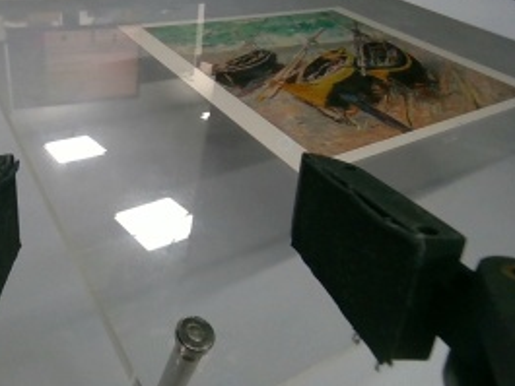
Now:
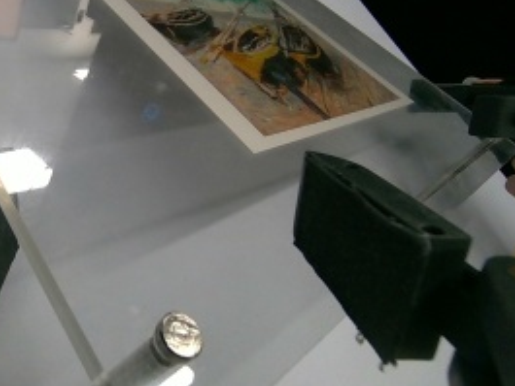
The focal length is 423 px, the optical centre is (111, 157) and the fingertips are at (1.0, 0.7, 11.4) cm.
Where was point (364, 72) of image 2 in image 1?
[474, 72]
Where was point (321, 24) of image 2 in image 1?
[418, 30]
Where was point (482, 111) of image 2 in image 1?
out of view
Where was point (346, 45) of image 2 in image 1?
[452, 47]
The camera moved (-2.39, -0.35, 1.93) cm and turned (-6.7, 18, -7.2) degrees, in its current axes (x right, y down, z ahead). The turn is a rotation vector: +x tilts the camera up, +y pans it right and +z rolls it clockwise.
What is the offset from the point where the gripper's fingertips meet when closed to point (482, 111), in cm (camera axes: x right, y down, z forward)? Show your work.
In image 1: out of view, so can't triangulate
Estimated depth ≈ 22.8 cm
Right of the camera ≈ 20.3 cm
Down from the camera ≈ -2.5 cm
From the fingertips = (right, down, depth) - fingertips = (20.3, -2.5, 22.8) - (1.0, 0.7, 11.4) = (19.3, -3.2, 11.4) cm
Is that point where the fingertips would close? no
